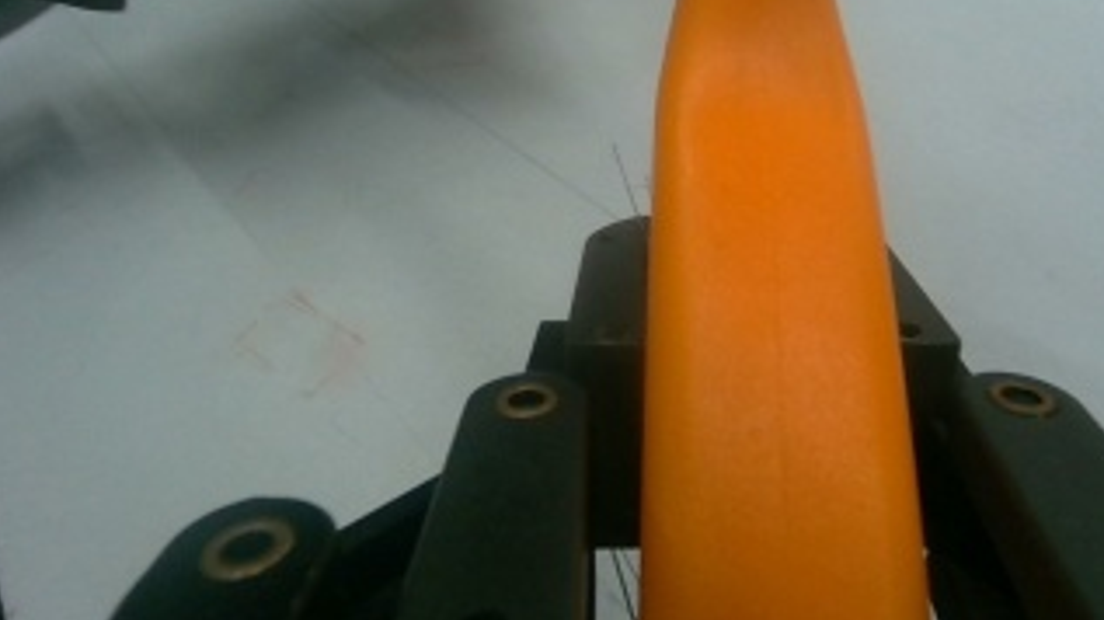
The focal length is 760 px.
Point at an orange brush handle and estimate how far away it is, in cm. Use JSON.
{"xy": [781, 541], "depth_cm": 6.4}
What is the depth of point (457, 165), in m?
0.29
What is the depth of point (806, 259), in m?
0.08
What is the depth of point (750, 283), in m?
0.07
